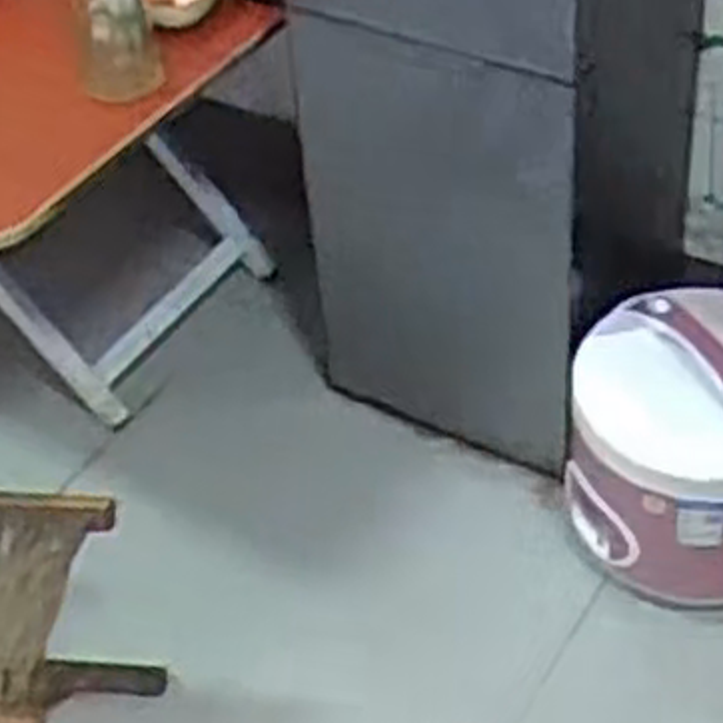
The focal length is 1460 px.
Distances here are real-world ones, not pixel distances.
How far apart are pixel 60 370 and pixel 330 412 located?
31.1 centimetres

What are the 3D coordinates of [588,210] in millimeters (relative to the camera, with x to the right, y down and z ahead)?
(249, -166, 1585)

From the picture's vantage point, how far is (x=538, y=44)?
4.148 ft

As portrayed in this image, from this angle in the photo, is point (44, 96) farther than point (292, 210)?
No

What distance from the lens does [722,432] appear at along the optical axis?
132.7cm

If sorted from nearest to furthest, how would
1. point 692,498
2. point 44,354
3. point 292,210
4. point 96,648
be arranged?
point 692,498 < point 96,648 < point 44,354 < point 292,210

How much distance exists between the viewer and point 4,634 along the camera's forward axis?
3.941 feet

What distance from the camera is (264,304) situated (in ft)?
5.908

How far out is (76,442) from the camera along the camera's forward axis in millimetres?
1728

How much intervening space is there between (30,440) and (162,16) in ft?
1.800

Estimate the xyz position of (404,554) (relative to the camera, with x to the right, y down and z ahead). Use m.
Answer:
(0.045, 0.201, 1.543)

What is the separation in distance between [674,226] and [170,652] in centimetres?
71.7

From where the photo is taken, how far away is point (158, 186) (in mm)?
1825

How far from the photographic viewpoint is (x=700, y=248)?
165.8cm

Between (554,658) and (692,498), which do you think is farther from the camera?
(554,658)

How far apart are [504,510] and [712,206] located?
412 millimetres

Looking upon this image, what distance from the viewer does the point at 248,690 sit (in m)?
1.465

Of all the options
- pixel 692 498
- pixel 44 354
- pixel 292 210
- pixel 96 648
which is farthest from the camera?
pixel 292 210

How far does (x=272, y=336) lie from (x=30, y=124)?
1.395ft

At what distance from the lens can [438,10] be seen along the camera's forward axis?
1.238 meters

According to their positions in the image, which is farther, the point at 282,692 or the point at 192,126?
the point at 192,126

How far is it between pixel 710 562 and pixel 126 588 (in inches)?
22.45

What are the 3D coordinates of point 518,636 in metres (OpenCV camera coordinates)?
(0.159, 0.277, 1.489)
